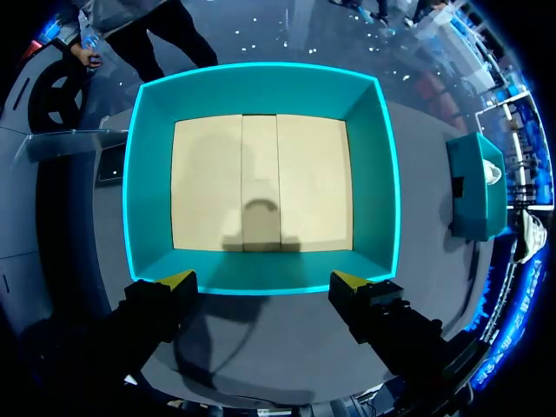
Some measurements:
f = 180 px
Operator: Work out how far the point at (392, 200) is from the camera's viewpoint. In inches, please. Leave out the unit.
Robot: 8.3
Operator: Need depth of the point at (153, 256) from the camera. In inches, please. Leave out the unit.
Robot: 9.8
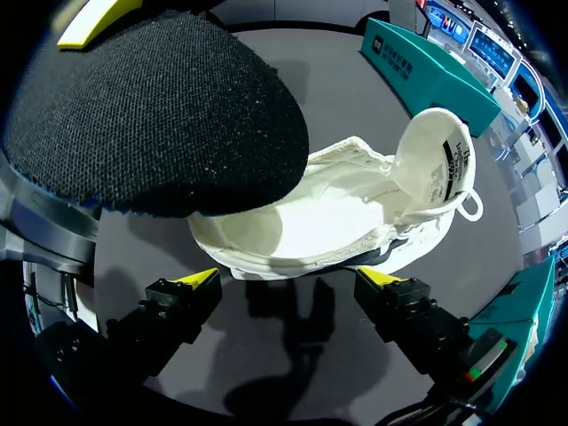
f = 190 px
Operator: Work out how far the point at (322, 357) is from the camera's viewpoint. In inches, please. Leave out the unit.
Robot: 6.1
Operator: Need depth of the point at (333, 173) from the camera. In inches, please. Leave out the unit.
Robot: 5.7
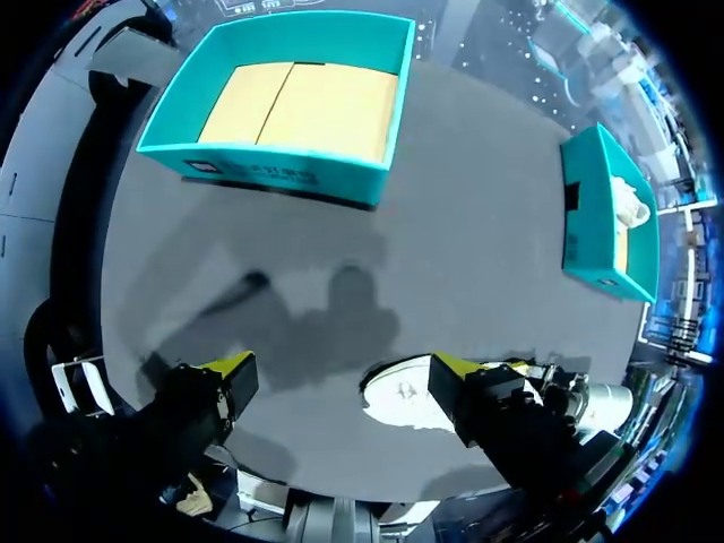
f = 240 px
Operator: Work out how far the point at (336, 302) is from the camera's viewpoint. In inches, please. Leave out the unit.
Robot: 13.8
Operator: Need depth of the point at (318, 306) from the camera. In inches, please. Leave out the unit.
Robot: 13.8
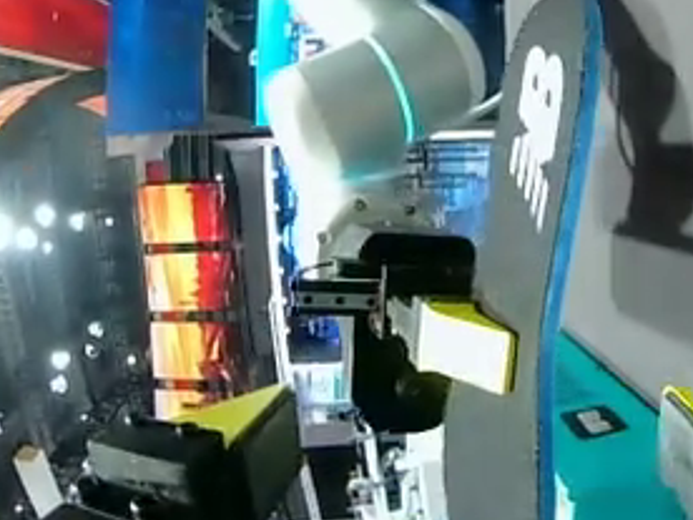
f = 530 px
Operator: Work out how far the point at (611, 89) is from the camera's viewpoint. In inches, please. Leave out the unit.
Robot: 20.2
Operator: Need depth of the point at (66, 325) from the camera. In inches, please. Leave out the unit.
Robot: 230.9
